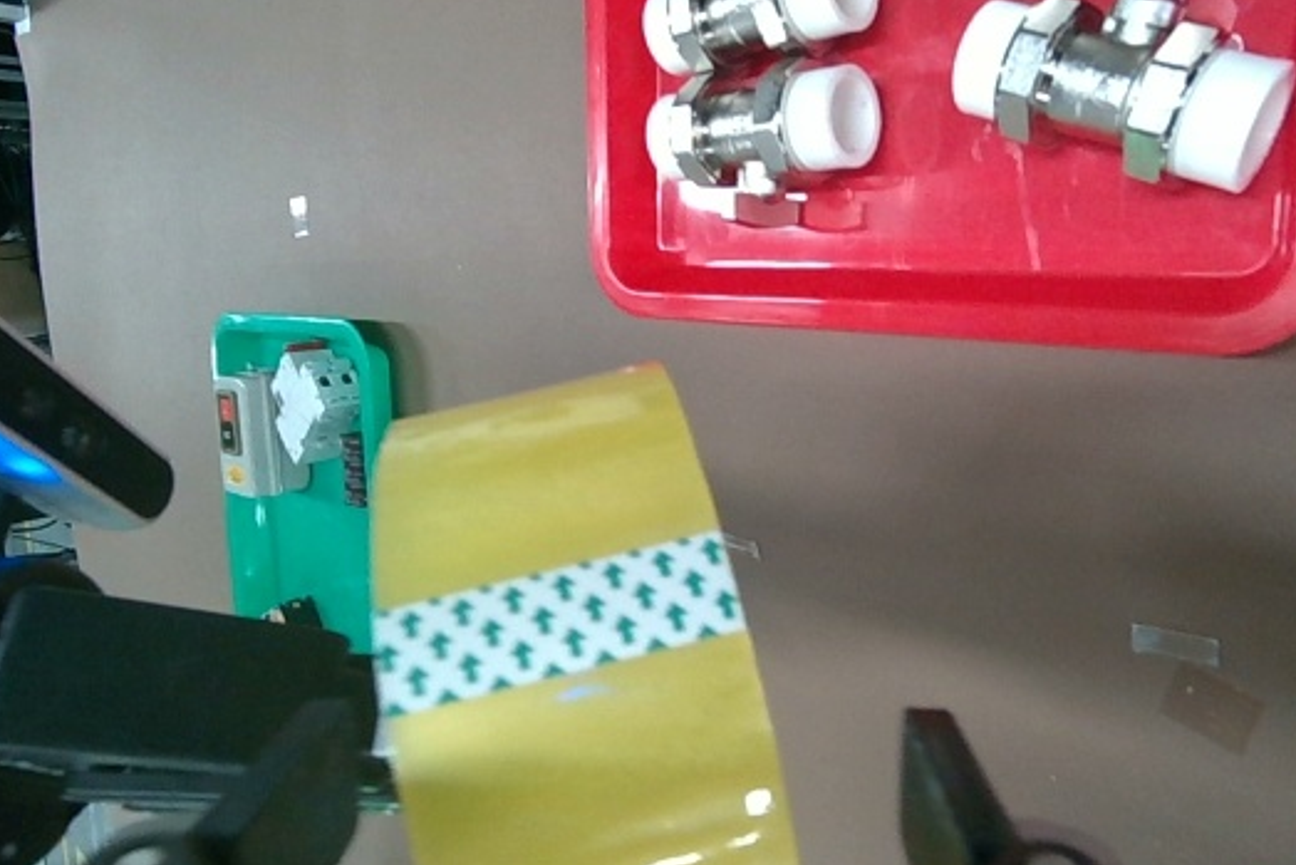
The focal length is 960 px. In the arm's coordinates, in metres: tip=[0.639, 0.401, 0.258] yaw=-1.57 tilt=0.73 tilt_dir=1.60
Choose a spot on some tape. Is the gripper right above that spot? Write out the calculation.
Tape: at (573, 779)
Spot straight below the gripper: (639, 732)
Offset right in the picture ≈ 0.005 m, after correcting for the viewing angle (in raw pixels, the point is left of the landing spot)
Offset up in the picture ≈ 0.001 m
Picture right, in the arm's axes = (cos(yaw), sin(yaw)) = (cos(-1.57), sin(-1.57)) = (0.001, -1.000)
Picture up, in the arm's axes = (-sin(yaw), cos(yaw)) = (1.000, 0.001)
Move = offset right × picture right + offset up × picture up = 0.005 × (0.001, -1.000) + 0.001 × (1.000, 0.001) = (0.001, -0.005) m
New position = tip + move = (0.639, 0.401) + (0.001, -0.005) = (0.640, 0.396) m
Distance to move = √(0.001² + (-0.005)²) = 0.005 m
Lined up (within 0.02 m)? 0.005 < 0.02, so yes
